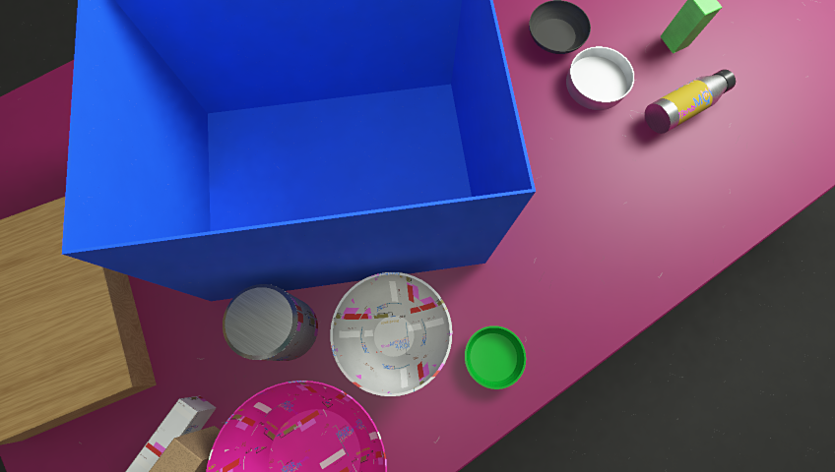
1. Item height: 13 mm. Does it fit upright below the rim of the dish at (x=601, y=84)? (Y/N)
Y.
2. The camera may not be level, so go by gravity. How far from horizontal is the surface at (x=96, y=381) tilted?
About 0°.
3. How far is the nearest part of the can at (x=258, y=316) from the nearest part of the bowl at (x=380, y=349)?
About 27 mm.
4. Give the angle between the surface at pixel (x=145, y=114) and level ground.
About 90°.
